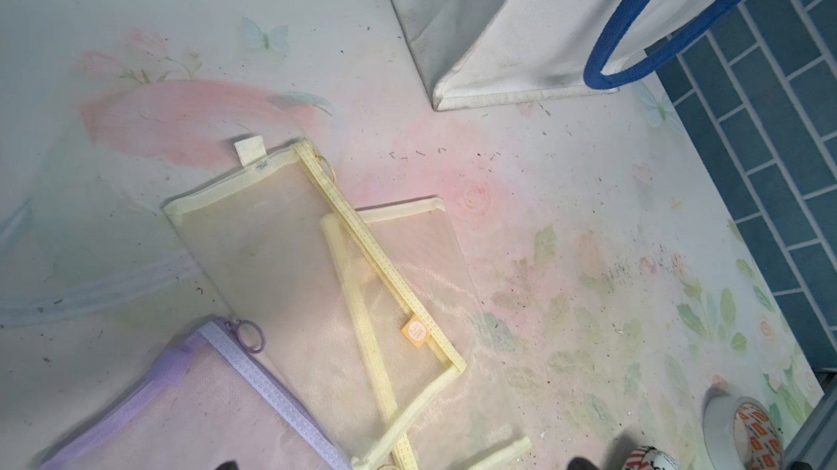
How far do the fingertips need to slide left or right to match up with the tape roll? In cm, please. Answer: Right: 34.7 cm.
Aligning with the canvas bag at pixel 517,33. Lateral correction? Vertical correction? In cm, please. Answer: Right: 9.9 cm, then up: 13.7 cm.
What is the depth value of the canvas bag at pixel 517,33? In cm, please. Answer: About 28.7 cm.
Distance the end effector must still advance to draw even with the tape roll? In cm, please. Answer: About 16.4 cm.
